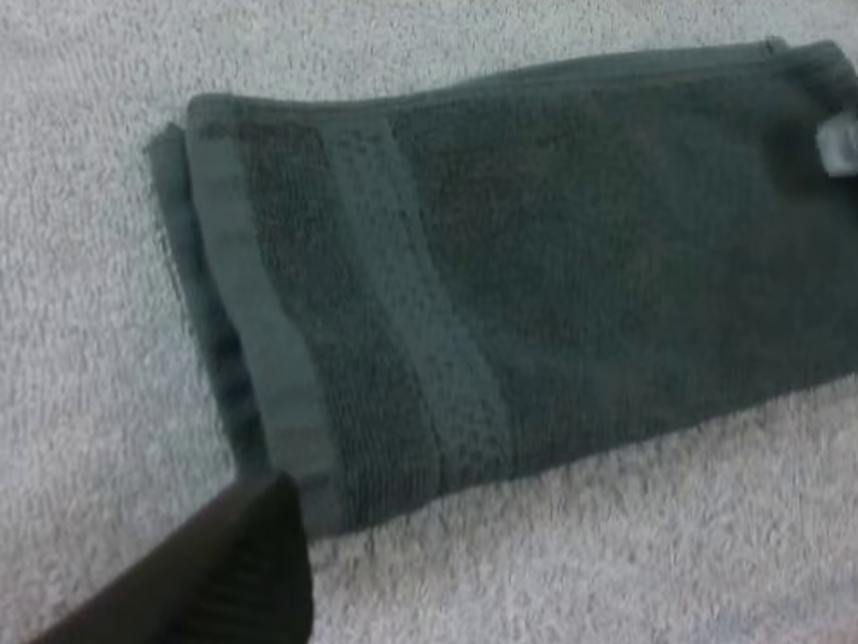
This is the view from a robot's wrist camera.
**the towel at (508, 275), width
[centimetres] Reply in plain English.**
Side to side, the width of the towel at (508, 275) is about 14 cm.

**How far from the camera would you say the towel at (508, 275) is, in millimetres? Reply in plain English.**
From the viewpoint of this photo, the towel at (508, 275) is 354 mm away.

